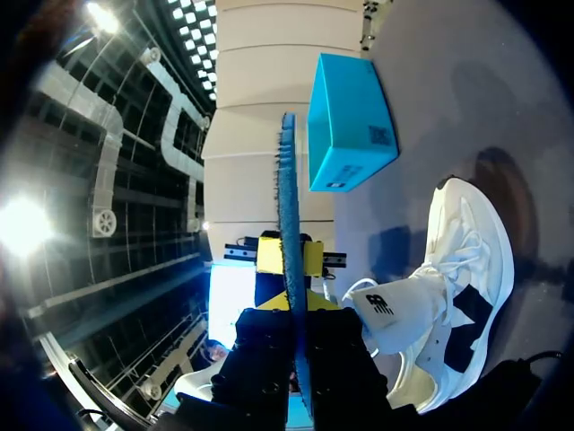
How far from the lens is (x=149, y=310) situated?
12.338 feet

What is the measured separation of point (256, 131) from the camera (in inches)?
69.46

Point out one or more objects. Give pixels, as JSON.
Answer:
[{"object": "shoe", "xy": [458, 296]}]

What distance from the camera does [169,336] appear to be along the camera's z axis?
169.87 inches

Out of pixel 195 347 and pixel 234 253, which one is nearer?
pixel 234 253

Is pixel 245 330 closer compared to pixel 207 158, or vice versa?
pixel 245 330

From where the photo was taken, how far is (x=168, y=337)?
4218 mm

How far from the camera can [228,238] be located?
191.3 cm

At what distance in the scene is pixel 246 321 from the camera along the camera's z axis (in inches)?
2.86

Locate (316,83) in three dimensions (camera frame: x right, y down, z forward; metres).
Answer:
(0.048, -0.406, 0.448)

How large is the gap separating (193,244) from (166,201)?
2.051m

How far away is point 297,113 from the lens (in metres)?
1.874

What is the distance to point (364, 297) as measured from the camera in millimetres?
128

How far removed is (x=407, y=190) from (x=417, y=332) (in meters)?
0.271

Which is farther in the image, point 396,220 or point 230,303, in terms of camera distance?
point 230,303

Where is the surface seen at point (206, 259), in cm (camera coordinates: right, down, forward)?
(-372.9, 152.1, 683.1)

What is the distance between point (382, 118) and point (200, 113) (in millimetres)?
7437

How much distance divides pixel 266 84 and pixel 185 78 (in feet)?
16.705
